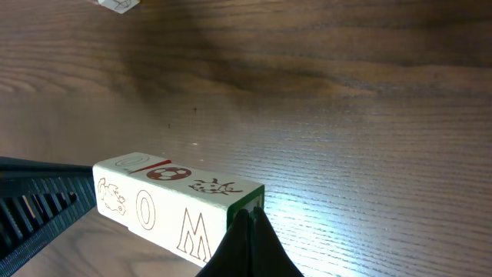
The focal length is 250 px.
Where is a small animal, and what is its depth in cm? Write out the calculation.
Position in the image: (113, 199)
Edge pixels: (101, 178), (122, 215)
Span in pixels = √((122 − 101)² + (215 − 178)²) = 43 px
Actual span ≈ 2.2 cm
Depth = focal length × actual span / span in pixels = 250 × 2.2 / 43 = 12.8 cm
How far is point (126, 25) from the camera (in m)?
0.28
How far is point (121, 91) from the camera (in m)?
0.29
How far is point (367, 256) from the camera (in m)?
0.20
